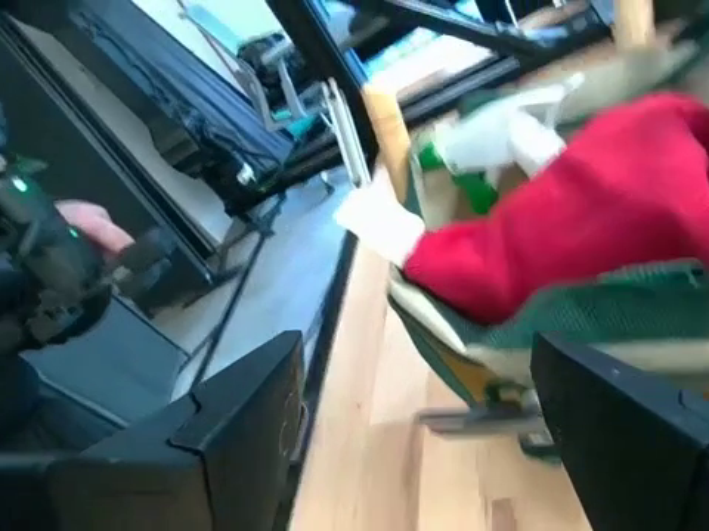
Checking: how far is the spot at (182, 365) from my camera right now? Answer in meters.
2.449

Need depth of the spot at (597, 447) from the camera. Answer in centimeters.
7.8

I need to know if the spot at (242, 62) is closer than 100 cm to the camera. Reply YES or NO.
NO

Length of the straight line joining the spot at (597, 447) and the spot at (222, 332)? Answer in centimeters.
251.3

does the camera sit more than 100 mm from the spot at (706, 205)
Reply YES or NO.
YES

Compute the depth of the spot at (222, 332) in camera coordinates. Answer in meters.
2.469

